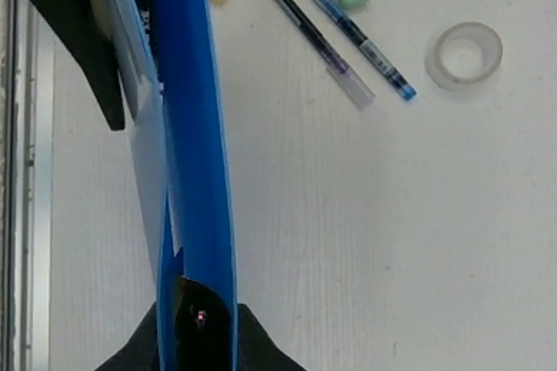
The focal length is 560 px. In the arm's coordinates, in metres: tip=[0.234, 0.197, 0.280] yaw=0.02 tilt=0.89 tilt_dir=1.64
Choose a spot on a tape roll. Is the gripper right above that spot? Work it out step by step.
Tape roll: pixel (464, 54)
Going straight down, the gripper lands at: (196, 314)
Error right in the image ~ 0.193 m
Error up in the image ~ 0.171 m
Image right, in the arm's axes = (cos(yaw), sin(yaw)) = (cos(0.02), sin(0.02)) = (1.000, 0.020)
Image up, in the arm's axes = (-sin(yaw), cos(yaw)) = (-0.020, 1.000)
Move = error right * image right + error up * image up = 0.193 * (1.000, 0.020) + 0.171 * (-0.020, 1.000) = (0.190, 0.175) m
New position = tip + move = (0.234, 0.197) + (0.190, 0.175) = (0.424, 0.372) m
Distance to move = sqrt(0.190**2 + 0.175**2) = 0.258 m
Lined up (within 0.02 m)? 0.258 >= 0.02, so no
